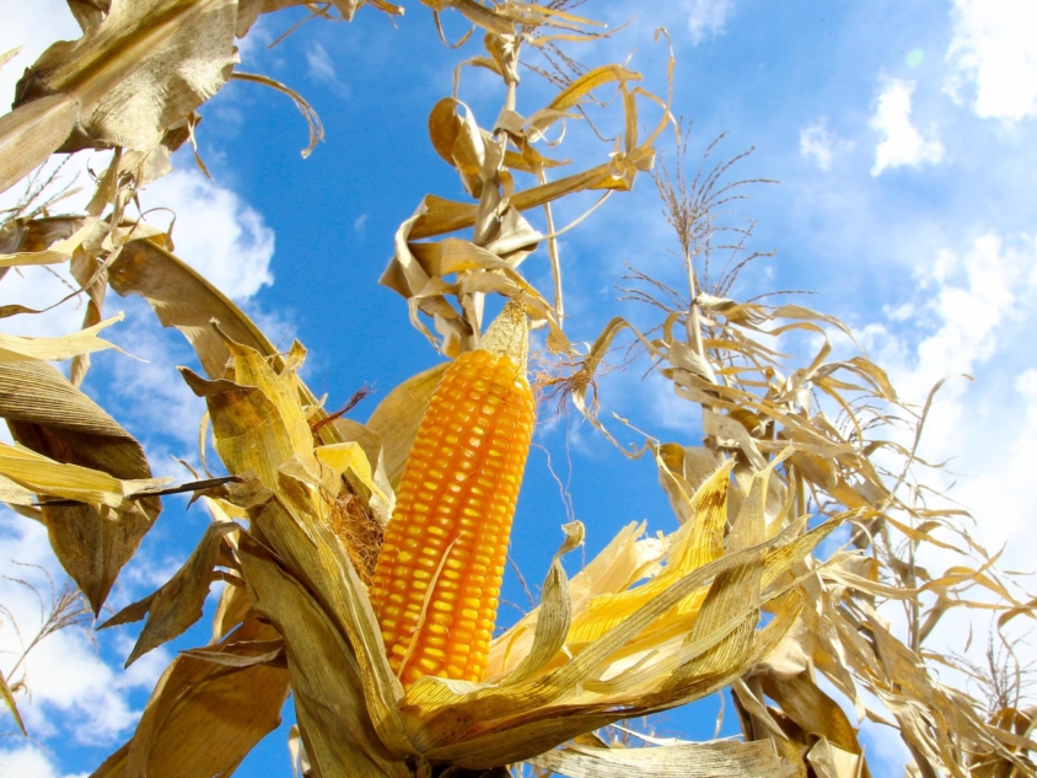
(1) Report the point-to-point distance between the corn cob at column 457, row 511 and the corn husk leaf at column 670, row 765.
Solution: Somewhere around 5.8 inches.
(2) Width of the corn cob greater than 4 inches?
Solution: No.
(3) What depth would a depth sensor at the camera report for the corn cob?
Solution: Roughly 18.2 inches from the viewpoint.
